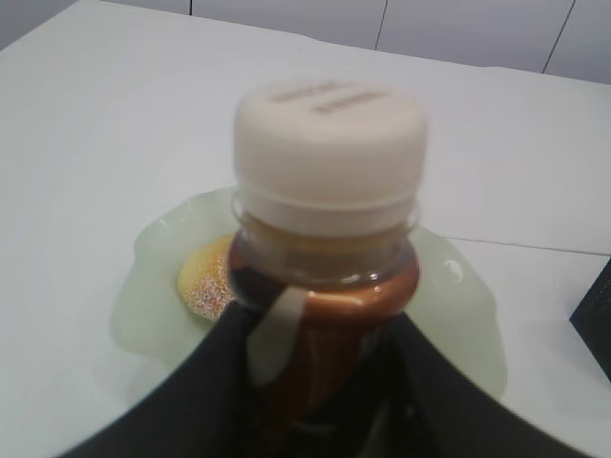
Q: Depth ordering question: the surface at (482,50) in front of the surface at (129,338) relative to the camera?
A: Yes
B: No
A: B: No
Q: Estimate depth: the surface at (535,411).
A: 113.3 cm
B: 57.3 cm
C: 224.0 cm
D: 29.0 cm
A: D: 29.0 cm
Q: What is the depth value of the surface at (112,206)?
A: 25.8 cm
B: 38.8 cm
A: B: 38.8 cm
